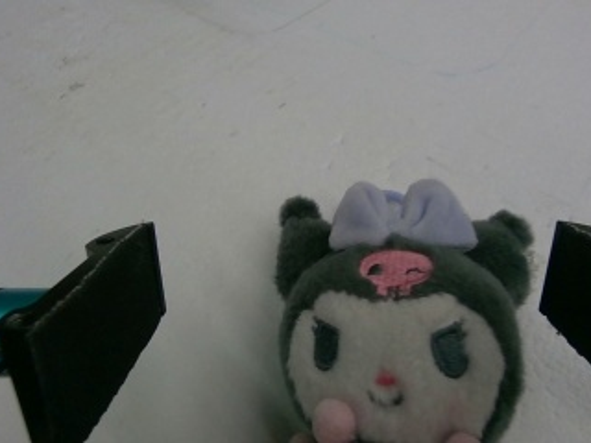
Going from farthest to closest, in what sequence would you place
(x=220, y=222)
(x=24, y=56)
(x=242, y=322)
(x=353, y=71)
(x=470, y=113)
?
(x=24, y=56), (x=353, y=71), (x=470, y=113), (x=220, y=222), (x=242, y=322)

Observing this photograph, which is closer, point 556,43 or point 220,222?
point 220,222

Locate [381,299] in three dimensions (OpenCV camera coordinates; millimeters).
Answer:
(20, 19, 94)

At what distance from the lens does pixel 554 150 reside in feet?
0.625

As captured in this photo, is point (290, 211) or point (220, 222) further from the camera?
point (220, 222)

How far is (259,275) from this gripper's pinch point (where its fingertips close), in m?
0.057

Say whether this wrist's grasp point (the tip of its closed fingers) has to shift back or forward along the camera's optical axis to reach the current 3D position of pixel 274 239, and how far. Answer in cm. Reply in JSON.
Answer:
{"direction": "forward", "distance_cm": 5.8}

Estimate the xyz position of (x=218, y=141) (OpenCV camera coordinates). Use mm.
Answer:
(-39, -41, 208)

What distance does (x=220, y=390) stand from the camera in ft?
0.444

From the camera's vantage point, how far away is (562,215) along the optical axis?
0.552 feet

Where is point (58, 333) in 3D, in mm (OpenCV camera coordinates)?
(-35, 17, 61)

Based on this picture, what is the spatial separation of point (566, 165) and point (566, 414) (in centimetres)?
11.5

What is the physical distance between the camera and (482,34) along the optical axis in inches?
9.95

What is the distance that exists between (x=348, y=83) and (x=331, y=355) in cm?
17.7

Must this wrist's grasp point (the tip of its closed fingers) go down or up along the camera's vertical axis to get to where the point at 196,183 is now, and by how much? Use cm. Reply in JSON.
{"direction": "up", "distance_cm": 2.4}

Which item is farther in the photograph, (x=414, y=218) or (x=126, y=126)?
(x=126, y=126)

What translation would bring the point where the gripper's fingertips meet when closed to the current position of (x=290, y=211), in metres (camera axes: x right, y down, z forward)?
(-0.014, -0.010, 0.038)

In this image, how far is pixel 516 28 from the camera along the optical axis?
25.6 centimetres

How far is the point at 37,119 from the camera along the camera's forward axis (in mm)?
227

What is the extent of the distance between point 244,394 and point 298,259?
0.049 meters

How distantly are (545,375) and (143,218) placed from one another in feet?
0.552

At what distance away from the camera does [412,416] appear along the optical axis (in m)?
0.083

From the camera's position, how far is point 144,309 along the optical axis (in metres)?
0.084

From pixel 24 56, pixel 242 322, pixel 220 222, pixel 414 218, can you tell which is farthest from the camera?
pixel 24 56

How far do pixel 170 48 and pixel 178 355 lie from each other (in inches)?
8.00

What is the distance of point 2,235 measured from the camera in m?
0.180

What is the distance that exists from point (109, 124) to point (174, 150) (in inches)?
1.77
